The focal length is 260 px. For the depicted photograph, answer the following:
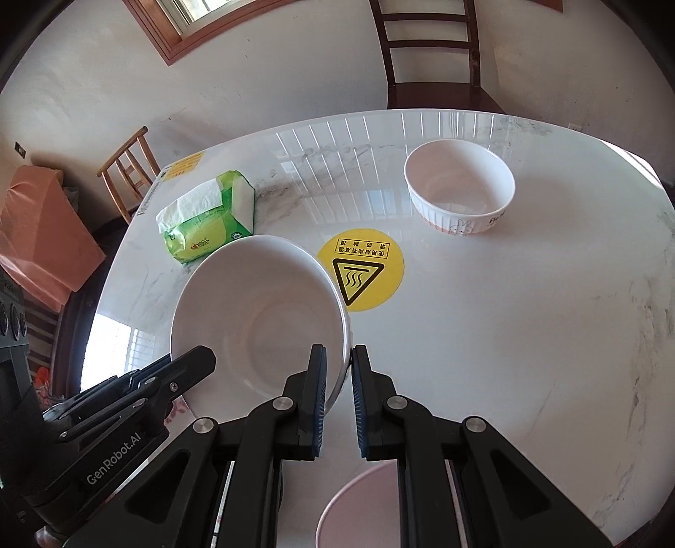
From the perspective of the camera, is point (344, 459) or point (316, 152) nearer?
point (344, 459)

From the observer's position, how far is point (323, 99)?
834 mm

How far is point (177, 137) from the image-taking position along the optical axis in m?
0.994

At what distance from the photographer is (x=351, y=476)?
19.2 cm

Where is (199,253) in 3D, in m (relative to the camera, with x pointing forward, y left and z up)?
(0.335, 0.197, 0.047)

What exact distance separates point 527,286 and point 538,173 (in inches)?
7.44

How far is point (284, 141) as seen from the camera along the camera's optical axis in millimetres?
420

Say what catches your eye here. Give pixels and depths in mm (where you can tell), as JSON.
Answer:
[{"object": "pink bowl", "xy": [363, 506]}, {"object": "round yellow hot-surface sticker", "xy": [363, 270], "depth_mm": 272}]

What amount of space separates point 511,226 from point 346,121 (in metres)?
0.330

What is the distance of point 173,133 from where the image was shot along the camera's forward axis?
966mm

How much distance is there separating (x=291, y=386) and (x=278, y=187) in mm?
340

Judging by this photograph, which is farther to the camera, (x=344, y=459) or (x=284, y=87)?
(x=284, y=87)

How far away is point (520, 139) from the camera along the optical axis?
29.0 centimetres

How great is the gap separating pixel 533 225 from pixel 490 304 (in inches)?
4.84

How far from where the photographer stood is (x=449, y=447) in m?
0.061

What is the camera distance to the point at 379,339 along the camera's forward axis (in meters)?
0.239

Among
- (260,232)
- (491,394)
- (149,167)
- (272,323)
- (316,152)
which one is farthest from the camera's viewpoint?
(149,167)

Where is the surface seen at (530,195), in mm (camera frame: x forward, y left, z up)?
(250, -251, 117)
